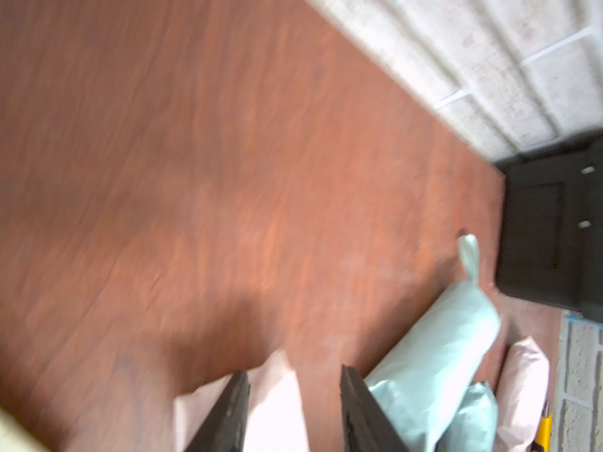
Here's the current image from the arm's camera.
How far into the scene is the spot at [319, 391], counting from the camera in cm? 19.8
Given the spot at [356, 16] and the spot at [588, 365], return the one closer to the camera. spot at [356, 16]
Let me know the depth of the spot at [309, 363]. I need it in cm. 19.4
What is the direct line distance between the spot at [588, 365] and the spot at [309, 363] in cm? 74.0
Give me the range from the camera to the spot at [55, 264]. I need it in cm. 11.6
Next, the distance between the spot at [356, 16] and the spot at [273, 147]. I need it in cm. 14.9
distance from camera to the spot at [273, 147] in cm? 17.8
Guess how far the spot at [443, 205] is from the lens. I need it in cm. 29.6
